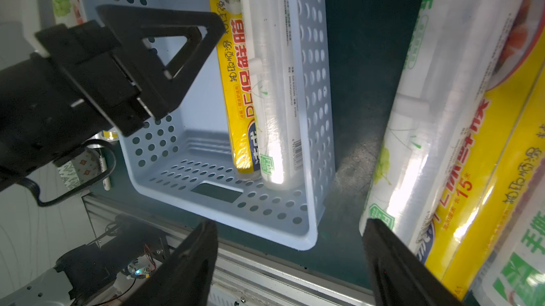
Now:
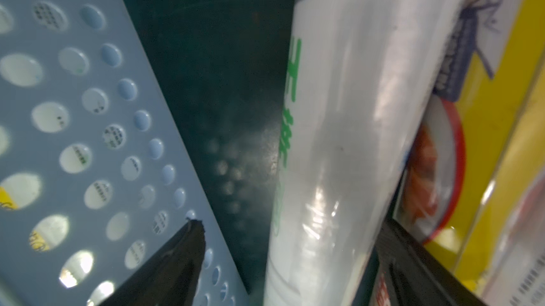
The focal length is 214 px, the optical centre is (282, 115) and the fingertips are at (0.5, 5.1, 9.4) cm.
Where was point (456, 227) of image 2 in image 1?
[539, 52]
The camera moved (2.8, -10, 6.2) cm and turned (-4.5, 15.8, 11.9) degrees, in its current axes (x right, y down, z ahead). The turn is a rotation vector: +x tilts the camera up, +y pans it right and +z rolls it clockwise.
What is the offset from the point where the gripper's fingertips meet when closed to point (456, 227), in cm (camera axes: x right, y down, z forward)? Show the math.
Same point in image 1: (539, 52)
Lens distortion: small
Corrected for the turn = (539, 52) rotated by (4.5, -15.8, -11.9) degrees = (419, 13)
Parallax in y = 13 - 227 = -214 px
Pixels from centre = 13 - 115 = -102 px
Depth = (focal length * move down - pixels from centre * move ahead) / parallax = (214 * (-10) - (-102) * 6.2) / (-214) = (-2140 - (-632.4)) / (-214) = -1507.6 / (-214) = 7.0 cm
Right of the camera: about 5.7 cm
Down from the camera: about 3.5 cm
From the fingertips = (right, down, depth) - fingertips = (5.7, 3.5, 7.0) - (0.5, 5.1, 9.4) = (5.2, -1.6, -2.4) cm
Is that point where the fingertips would close? no
